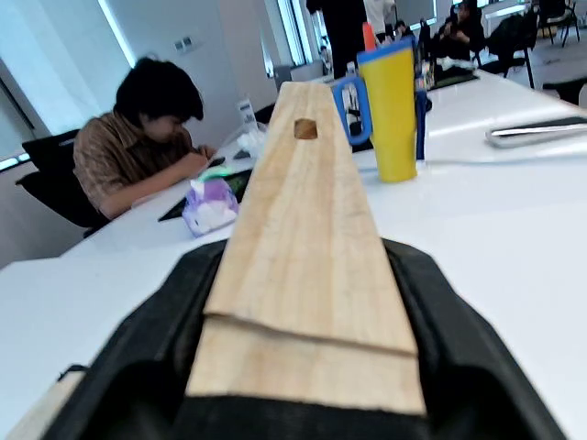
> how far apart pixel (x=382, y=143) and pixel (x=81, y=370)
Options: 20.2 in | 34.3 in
20.2 in
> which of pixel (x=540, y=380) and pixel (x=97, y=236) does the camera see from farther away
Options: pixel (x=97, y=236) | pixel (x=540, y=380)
pixel (x=97, y=236)
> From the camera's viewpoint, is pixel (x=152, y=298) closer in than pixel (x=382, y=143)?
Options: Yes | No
Yes
